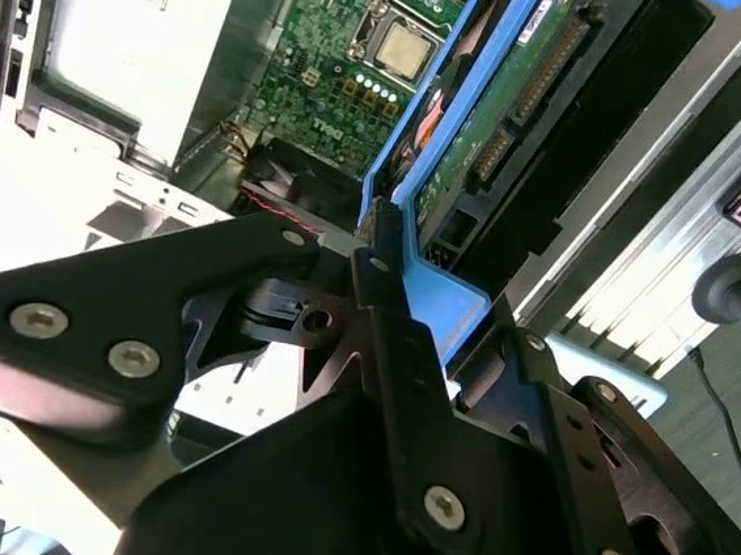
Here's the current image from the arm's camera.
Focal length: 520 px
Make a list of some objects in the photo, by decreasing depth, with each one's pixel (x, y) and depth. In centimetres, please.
light blue plastic object: [574, 361]; 52.9 cm
square computer processor: [403, 51]; 39.4 cm

